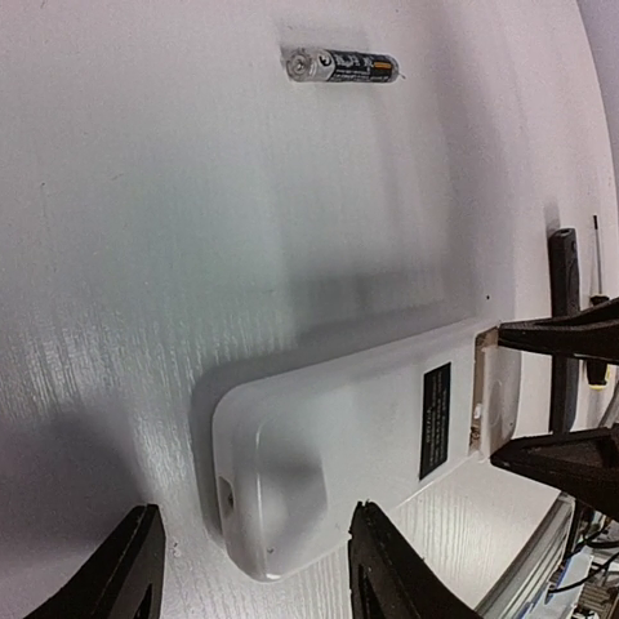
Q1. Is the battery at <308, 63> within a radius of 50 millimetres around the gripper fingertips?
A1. no

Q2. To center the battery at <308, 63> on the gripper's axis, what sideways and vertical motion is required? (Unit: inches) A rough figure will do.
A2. right: 1 inch, up: 4 inches

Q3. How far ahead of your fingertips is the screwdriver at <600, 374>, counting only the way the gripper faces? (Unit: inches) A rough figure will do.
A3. 7 inches

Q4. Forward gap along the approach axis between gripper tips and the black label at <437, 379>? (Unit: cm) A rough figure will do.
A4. 4 centimetres

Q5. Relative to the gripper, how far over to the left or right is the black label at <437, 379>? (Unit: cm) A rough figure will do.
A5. right: 6 centimetres

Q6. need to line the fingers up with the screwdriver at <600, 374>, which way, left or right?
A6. right

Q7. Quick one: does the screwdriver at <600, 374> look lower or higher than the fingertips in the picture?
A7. higher

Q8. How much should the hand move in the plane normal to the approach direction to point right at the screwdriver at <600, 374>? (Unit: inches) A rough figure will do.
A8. right: 12 inches, down: 4 inches

